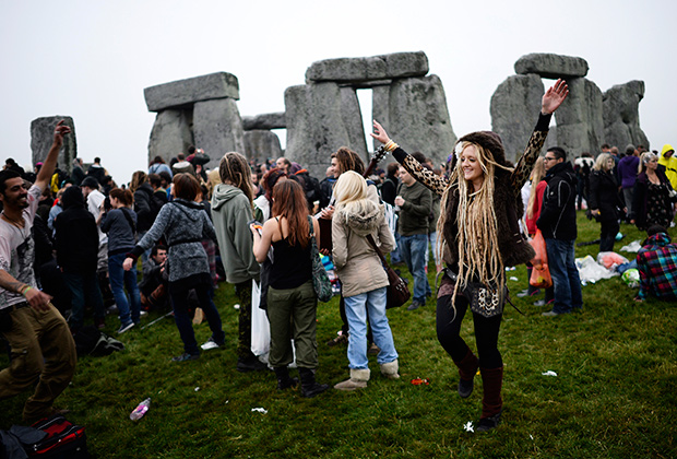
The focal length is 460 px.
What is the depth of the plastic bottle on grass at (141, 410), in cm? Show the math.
Endpoints: (150, 398), (130, 419)
Physical size ≈ 25.6 cm
Apparent size = √((150 - 130)² + (419 - 398)²) = 29 px
Depth = focal length × physical size / apparent size = 460 × 25.6 / 29 = 406.1 cm
